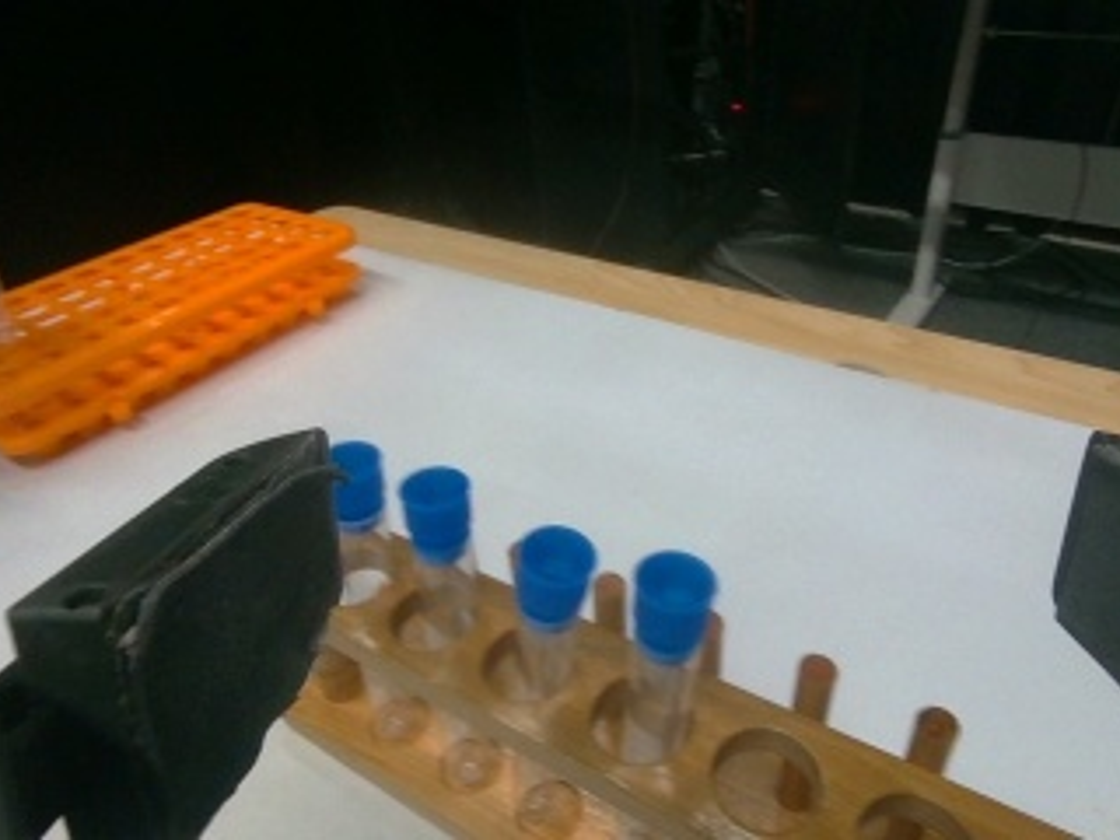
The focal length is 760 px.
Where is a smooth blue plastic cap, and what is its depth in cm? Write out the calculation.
Pixel: (435, 488)
Endpoints: (431, 467), (442, 561)
Size in the image = sqrt((442 - 431)**2 + (561 - 467)**2) = 95 px
Physical size ~ 2.2 cm
Depth = focal length * physical size / size in the image = 760 * 2.2 / 95 = 17.6 cm
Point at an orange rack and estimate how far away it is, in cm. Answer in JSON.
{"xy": [131, 323], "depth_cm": 41.8}
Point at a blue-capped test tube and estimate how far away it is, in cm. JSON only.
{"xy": [673, 575], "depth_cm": 15.3}
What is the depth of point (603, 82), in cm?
150.2
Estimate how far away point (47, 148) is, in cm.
107.2
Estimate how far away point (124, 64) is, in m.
1.153
